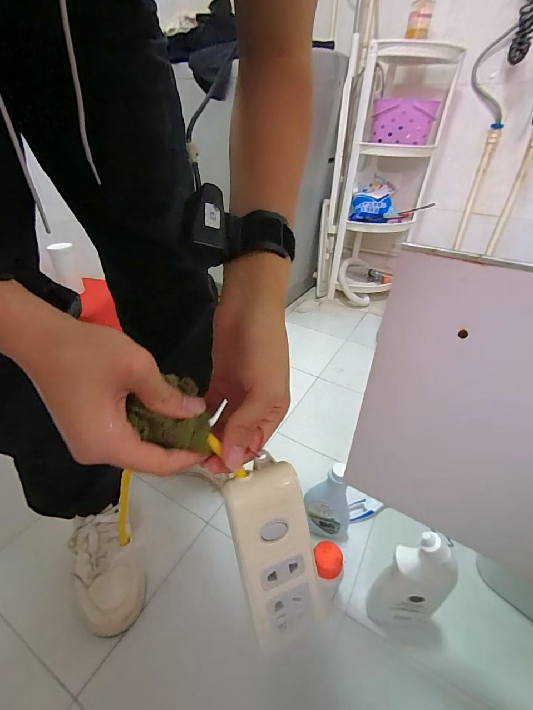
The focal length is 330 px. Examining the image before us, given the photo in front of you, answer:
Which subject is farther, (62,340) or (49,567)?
(49,567)

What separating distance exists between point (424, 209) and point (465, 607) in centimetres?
157.5

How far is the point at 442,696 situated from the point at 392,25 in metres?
2.241

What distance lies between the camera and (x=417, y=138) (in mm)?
1331

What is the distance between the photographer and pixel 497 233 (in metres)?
1.520

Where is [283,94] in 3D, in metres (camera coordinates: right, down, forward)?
(0.015, -0.228, 0.286)

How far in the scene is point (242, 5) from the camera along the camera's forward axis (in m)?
0.280

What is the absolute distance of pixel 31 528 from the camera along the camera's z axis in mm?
648

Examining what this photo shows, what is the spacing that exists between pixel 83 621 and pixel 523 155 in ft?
6.667

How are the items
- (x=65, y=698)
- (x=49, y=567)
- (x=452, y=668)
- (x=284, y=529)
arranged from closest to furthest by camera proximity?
(x=284, y=529), (x=65, y=698), (x=452, y=668), (x=49, y=567)

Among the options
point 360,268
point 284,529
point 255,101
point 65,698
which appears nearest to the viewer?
point 284,529

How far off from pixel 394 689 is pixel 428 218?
1.747 metres

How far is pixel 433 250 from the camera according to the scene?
26.1cm

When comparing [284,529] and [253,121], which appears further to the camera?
[253,121]

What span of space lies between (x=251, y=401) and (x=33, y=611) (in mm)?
645

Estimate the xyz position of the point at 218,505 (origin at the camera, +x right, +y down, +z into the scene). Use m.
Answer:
(-0.106, 0.338, 0.734)

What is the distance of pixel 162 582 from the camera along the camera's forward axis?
597 mm

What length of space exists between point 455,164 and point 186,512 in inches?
69.76

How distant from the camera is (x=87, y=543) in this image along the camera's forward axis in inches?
22.26

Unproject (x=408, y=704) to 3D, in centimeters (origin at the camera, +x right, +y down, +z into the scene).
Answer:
(21.7, 53.6, 50.3)

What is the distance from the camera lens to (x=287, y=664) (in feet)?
1.738

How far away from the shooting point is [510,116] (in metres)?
1.327

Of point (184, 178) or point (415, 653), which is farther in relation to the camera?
point (415, 653)
